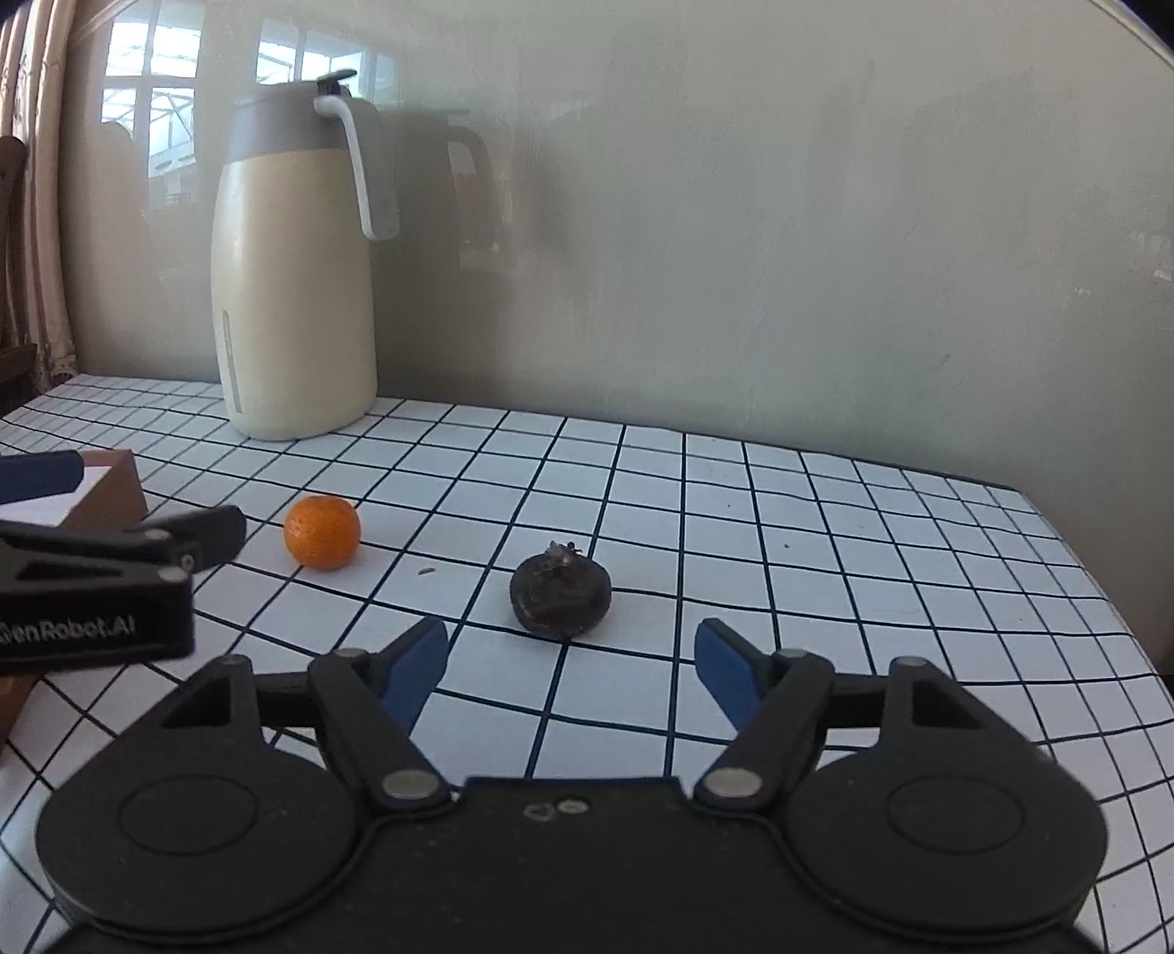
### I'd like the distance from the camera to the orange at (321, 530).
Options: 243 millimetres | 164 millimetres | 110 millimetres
243 millimetres

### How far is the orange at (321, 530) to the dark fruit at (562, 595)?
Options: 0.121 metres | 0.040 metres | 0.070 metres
0.121 metres

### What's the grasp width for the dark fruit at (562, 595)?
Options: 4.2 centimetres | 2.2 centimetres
4.2 centimetres

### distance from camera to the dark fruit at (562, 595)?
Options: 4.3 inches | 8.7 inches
8.7 inches

